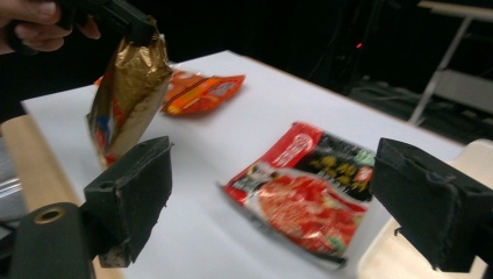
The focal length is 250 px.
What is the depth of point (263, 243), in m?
0.27
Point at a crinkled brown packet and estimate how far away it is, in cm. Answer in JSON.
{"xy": [127, 101], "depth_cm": 24.8}
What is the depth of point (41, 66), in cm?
99.5
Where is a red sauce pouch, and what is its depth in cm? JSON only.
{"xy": [300, 191], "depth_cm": 27.6}
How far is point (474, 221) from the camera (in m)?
0.06
